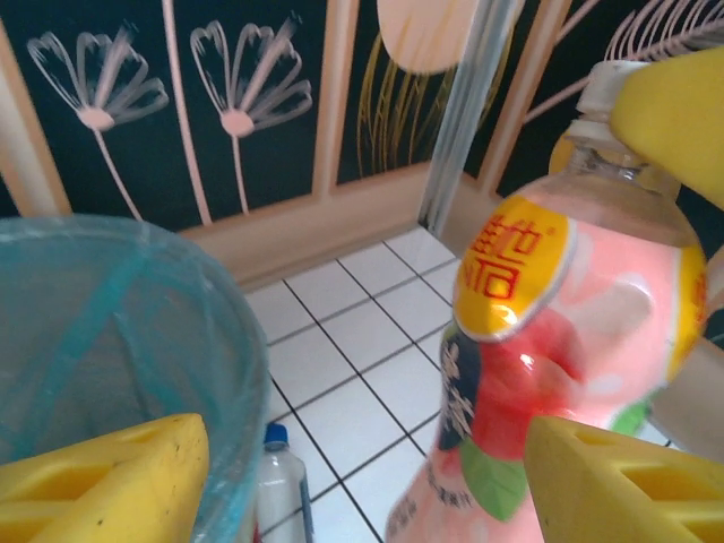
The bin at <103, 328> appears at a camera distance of 35.8 centimeters.
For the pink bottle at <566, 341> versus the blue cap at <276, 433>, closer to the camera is the pink bottle.
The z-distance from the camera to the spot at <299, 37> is 50.5 centimeters.
